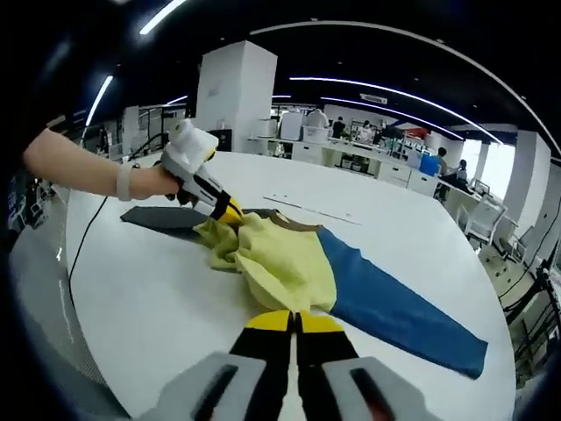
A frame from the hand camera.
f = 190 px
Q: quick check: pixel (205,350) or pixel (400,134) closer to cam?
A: Pixel (205,350) is nearer.
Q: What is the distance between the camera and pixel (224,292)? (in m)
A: I'd say 0.24 m.
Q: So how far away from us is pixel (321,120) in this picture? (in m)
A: Estimated at 2.14 m.
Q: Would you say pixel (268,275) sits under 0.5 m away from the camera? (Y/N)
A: Y
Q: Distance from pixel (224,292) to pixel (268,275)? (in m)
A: My estimate is 0.08 m.
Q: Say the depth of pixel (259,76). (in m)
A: Maybe 2.34 m.
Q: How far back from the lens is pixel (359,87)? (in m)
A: About 3.96 m.
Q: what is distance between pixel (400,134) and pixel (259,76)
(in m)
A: Looks like 4.41 m.
